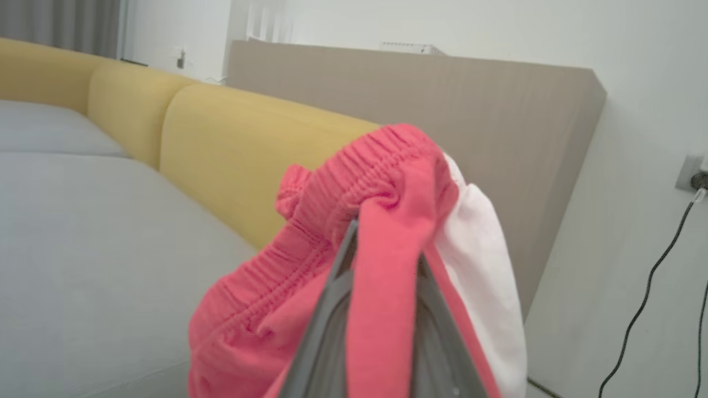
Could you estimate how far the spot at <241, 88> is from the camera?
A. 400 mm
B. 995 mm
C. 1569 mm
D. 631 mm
C
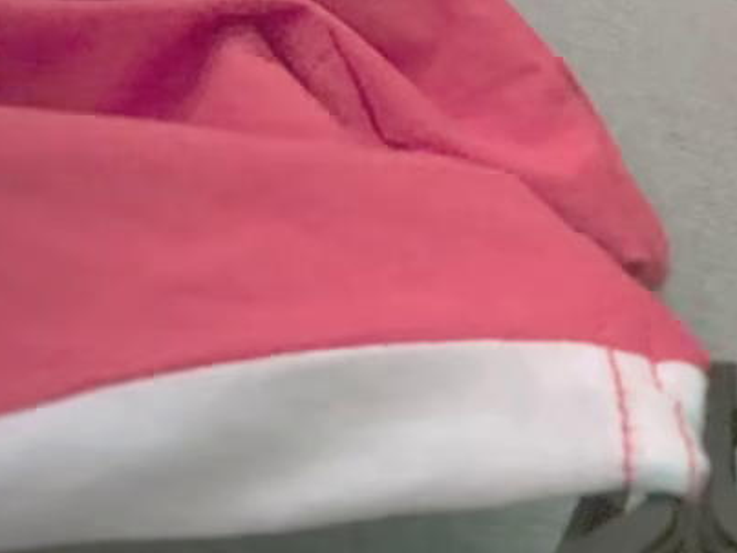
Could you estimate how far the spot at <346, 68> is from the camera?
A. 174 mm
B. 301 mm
A
